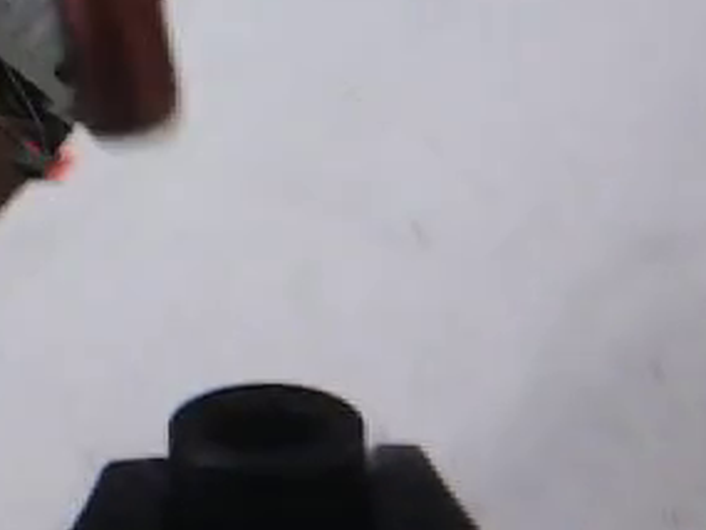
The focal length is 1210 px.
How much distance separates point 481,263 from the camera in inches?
17.00

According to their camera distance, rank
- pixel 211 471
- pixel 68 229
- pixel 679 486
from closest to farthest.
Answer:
pixel 211 471 → pixel 679 486 → pixel 68 229

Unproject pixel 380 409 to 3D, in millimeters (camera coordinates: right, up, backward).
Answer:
(9, -49, -422)

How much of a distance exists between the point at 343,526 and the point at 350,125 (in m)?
0.428

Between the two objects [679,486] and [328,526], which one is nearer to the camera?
[328,526]

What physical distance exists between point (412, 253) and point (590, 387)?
0.100 metres

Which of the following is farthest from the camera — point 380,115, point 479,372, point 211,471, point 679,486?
point 380,115

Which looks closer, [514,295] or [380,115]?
[514,295]

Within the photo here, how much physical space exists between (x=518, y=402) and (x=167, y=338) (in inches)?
7.12

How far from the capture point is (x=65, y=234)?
0.618 metres

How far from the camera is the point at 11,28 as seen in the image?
236.7 cm

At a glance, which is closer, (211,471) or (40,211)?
(211,471)

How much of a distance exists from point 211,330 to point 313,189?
0.073 metres

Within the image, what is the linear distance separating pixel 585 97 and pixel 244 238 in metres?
0.159

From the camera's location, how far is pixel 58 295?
1.931ft

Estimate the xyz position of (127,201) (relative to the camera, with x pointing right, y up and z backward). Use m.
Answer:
(-0.113, 0.031, -0.599)

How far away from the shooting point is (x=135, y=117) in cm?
9.1

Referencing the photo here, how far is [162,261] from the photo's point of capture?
0.549m

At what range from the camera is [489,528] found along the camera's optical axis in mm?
373

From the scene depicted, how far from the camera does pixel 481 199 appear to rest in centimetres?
44.9

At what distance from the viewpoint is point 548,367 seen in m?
0.392

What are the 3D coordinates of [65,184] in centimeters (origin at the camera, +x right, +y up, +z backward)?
(-15.6, 4.3, -64.7)

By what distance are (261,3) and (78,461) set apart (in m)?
0.260
